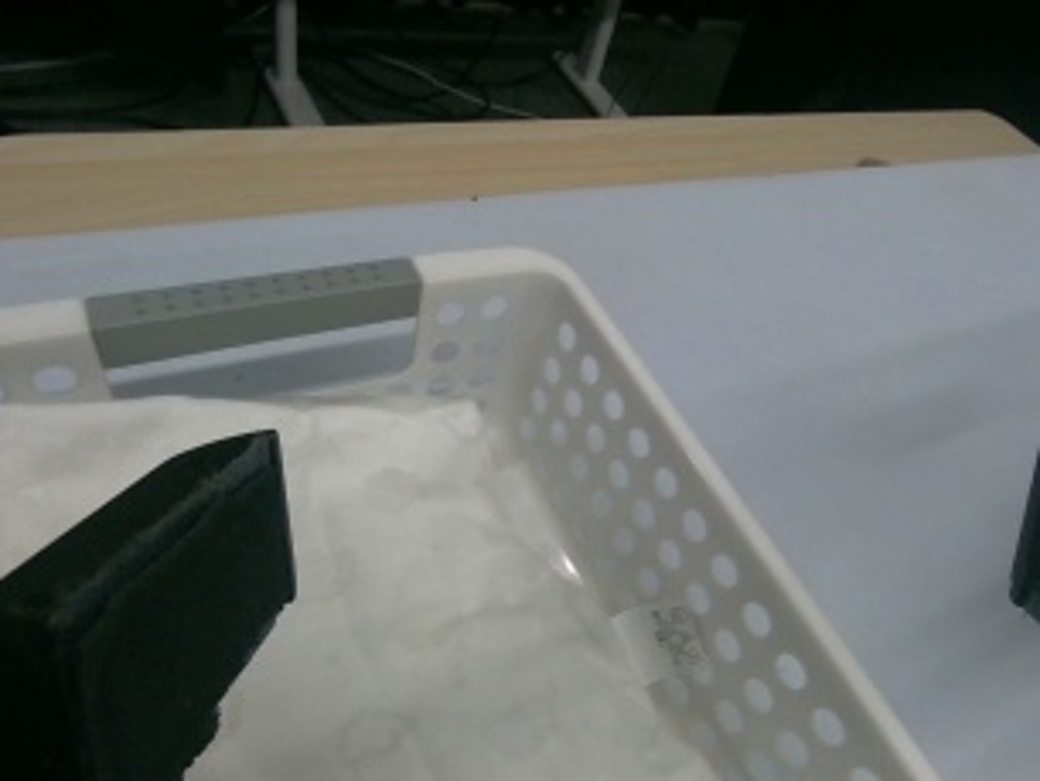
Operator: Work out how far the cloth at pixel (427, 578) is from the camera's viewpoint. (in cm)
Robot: About 20.9 cm.
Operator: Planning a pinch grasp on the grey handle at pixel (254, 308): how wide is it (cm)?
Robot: About 1.7 cm.
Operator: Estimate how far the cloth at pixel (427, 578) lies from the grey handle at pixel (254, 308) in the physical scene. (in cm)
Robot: About 8.6 cm.
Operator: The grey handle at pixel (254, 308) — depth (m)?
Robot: About 0.185 m.
